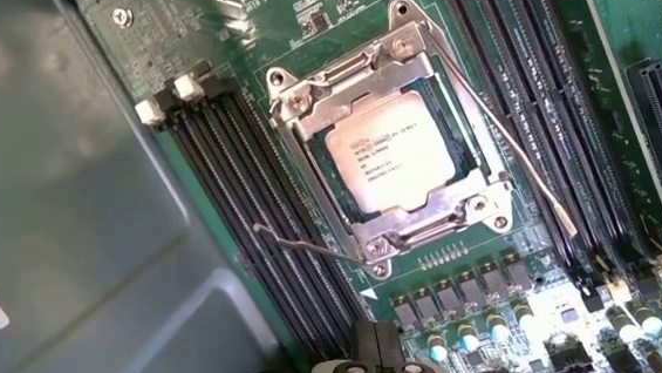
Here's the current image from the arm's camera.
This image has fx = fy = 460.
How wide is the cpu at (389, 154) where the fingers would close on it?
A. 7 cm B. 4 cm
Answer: B
